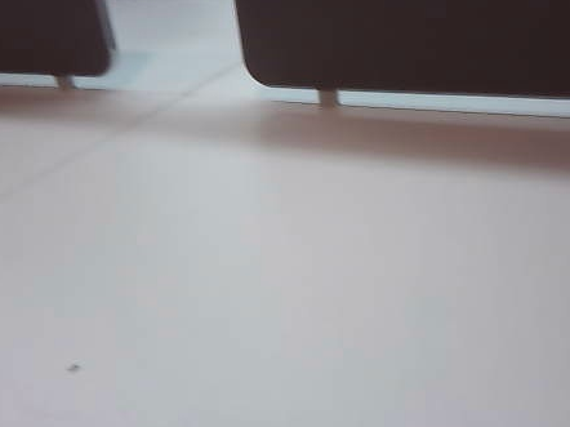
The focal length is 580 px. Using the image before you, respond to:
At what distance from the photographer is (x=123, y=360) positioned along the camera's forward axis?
1.098ft

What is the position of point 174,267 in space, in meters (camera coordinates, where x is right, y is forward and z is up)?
(-0.077, 0.413, -0.038)

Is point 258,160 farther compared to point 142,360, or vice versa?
point 258,160

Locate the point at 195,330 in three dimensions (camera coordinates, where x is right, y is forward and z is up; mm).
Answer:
(-53, 350, -70)

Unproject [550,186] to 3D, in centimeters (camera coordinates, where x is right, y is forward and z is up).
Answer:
(20.7, 45.2, 2.1)

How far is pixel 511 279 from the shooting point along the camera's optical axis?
357mm

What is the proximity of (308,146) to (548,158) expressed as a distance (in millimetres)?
218

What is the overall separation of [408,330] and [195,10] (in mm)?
1116

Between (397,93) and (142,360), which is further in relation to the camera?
(397,93)

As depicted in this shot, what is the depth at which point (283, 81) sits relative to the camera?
26.44 inches

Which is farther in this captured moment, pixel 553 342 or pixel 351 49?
pixel 351 49

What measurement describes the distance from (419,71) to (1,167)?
436mm

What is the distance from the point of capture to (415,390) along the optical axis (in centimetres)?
28.8

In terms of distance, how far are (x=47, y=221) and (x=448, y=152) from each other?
0.350 metres

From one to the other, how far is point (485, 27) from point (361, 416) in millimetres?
410

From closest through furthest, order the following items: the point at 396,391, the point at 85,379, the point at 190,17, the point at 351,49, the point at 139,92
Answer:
the point at 396,391, the point at 85,379, the point at 351,49, the point at 139,92, the point at 190,17

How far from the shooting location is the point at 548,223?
0.406 m

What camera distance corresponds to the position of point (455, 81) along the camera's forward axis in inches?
23.05

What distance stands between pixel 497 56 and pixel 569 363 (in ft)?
1.152

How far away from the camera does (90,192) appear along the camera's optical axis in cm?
53.6

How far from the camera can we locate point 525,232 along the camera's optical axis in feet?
1.311

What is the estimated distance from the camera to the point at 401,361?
0.307 meters

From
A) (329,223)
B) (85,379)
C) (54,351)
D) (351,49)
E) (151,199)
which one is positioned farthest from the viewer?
(351,49)
